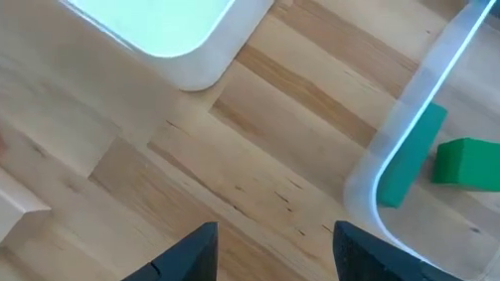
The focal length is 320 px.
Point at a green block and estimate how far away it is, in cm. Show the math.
Location: (405, 167)
Endpoints: (383, 205), (439, 106)
Apparent size = √((439 - 383)² + (205 - 106)²) = 114 px
Real size ≈ 7.5 cm
Distance = focal length × real size / apparent size = 320 × 7.5 / 114 = 21.1 cm
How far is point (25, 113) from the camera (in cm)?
24.0
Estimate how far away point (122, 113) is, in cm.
24.1
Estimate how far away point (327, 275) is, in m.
0.236
